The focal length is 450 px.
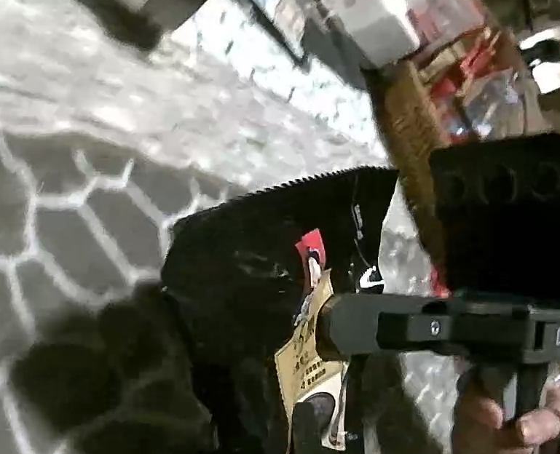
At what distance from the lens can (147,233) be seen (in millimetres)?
158

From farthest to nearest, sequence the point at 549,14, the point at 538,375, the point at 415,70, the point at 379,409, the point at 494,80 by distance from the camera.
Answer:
the point at 549,14
the point at 494,80
the point at 415,70
the point at 379,409
the point at 538,375

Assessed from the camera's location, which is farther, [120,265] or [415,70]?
[415,70]

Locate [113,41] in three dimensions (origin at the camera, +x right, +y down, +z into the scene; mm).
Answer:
(-74, -88, 184)

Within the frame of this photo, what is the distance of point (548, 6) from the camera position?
8.708 feet

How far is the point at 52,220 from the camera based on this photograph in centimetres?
12.6

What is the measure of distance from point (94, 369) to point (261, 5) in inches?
12.73

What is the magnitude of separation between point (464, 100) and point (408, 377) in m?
0.437

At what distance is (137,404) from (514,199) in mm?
185

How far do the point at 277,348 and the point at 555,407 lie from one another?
0.208 meters

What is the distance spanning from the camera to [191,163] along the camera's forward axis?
197 millimetres

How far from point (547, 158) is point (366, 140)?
289 millimetres

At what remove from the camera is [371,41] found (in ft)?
1.866

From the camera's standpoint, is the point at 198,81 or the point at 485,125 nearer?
the point at 198,81

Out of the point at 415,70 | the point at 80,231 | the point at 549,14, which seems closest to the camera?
the point at 80,231

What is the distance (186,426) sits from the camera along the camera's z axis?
0.444 feet

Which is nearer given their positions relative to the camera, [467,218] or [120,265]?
[120,265]

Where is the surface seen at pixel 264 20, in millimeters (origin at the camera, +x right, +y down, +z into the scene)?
(-11, -174, 349)

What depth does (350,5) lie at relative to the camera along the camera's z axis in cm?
54.7

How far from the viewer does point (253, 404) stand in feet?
0.277

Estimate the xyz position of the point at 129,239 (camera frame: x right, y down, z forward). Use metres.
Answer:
(-0.052, 0.003, 0.150)

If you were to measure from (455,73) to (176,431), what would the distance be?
0.589 m

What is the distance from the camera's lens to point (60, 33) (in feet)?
0.518
